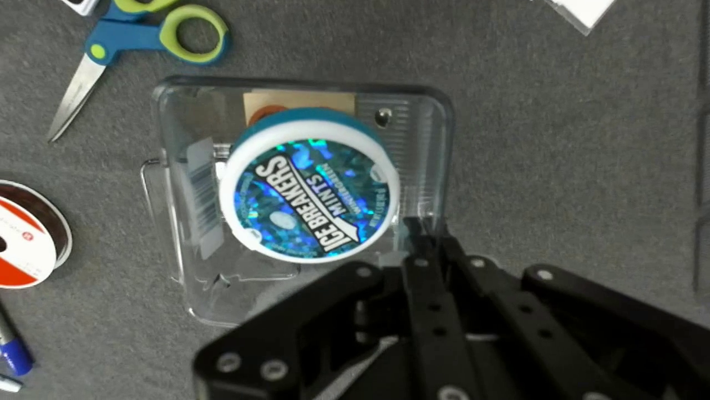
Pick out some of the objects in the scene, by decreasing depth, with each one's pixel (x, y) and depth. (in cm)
- ribbon spool: [36, 239]; 35.1 cm
- blue green scissors: [120, 29]; 29.4 cm
- round mint container: [302, 185]; 15.9 cm

